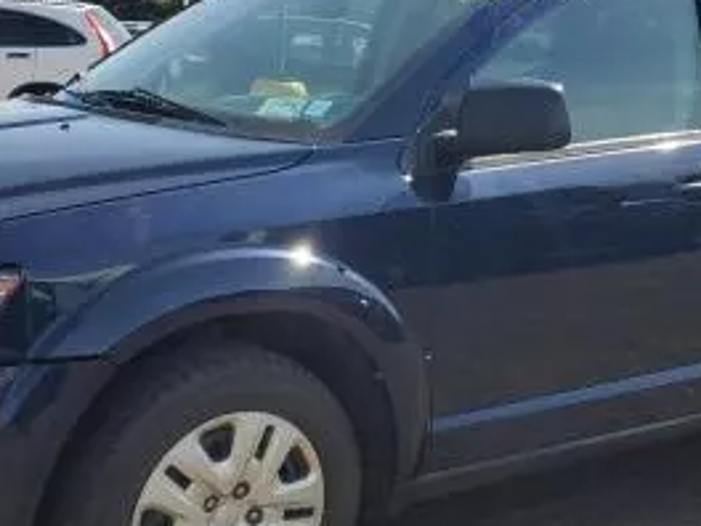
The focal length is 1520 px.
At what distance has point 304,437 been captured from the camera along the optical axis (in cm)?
369

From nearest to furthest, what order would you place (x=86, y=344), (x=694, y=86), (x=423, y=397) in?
(x=86, y=344), (x=423, y=397), (x=694, y=86)

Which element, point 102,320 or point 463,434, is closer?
point 102,320

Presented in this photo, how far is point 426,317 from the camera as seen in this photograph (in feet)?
12.9

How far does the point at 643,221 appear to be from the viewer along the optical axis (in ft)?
14.3

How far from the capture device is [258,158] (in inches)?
149

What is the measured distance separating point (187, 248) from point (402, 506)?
100 centimetres

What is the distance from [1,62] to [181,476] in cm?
1360

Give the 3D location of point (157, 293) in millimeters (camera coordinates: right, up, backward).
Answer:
(-432, -69, -3421)

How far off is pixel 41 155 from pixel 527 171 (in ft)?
4.25

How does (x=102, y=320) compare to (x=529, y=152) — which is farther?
(x=529, y=152)

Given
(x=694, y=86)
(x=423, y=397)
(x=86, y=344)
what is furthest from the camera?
(x=694, y=86)

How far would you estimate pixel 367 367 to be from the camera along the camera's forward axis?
3.84m

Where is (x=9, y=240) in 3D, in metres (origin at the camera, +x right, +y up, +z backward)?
(-0.74, 0.05, -3.33)

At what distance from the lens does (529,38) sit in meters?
4.27

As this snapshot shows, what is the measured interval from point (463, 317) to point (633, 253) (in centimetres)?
65

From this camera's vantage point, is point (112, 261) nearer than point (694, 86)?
Yes

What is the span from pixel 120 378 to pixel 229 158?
2.12 ft

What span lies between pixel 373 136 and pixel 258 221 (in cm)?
47

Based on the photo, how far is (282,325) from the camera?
3.73 metres

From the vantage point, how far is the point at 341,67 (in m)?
4.22

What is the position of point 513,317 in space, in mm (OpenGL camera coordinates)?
(443, -148, -4116)

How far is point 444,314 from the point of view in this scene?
396 centimetres
